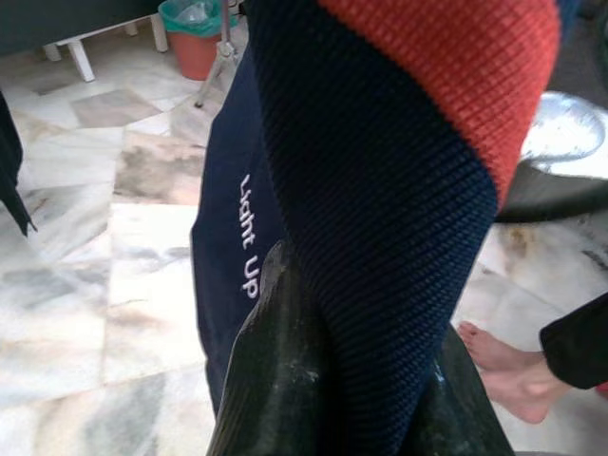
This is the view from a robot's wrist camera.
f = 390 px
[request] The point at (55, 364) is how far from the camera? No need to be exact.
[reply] around 32 inches
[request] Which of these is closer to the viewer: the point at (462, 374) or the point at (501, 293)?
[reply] the point at (462, 374)
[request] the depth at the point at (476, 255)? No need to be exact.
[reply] around 2 inches
